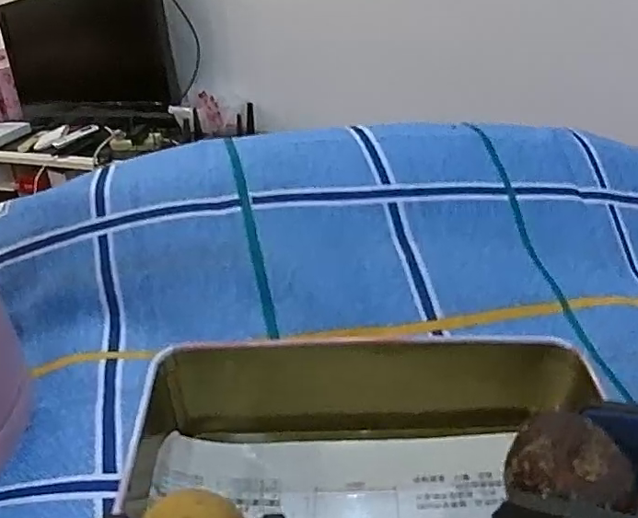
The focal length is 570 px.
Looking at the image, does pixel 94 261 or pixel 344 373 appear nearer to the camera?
pixel 344 373

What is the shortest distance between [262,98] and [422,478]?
1.556 metres

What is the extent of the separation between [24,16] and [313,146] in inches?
73.12

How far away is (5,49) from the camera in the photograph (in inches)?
70.50

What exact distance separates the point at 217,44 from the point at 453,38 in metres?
0.695

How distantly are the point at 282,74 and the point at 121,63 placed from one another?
0.506 metres

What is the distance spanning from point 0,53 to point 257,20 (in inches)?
44.44

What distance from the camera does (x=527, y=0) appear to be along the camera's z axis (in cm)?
117.4

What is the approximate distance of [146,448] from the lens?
15.6 cm

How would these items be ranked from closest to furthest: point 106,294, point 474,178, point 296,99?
point 106,294 → point 474,178 → point 296,99

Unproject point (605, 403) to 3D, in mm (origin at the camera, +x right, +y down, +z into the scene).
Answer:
(83, 35, 141)

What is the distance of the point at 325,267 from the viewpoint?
28.1cm

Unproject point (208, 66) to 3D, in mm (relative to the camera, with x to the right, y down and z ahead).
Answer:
(-310, -606, 1655)

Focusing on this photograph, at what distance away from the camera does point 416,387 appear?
0.645 ft

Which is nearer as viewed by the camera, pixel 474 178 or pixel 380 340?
pixel 380 340

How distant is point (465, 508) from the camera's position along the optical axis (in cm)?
17.7

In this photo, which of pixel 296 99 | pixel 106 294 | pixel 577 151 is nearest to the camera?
pixel 106 294

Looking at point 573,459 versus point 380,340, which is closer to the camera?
point 573,459

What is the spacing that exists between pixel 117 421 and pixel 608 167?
1.119 ft

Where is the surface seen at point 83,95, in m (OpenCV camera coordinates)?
(-0.762, -0.595, 1.756)

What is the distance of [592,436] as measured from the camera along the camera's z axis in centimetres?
12.7

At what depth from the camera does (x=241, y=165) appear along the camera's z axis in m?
0.310

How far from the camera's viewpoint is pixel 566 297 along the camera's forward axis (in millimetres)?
286
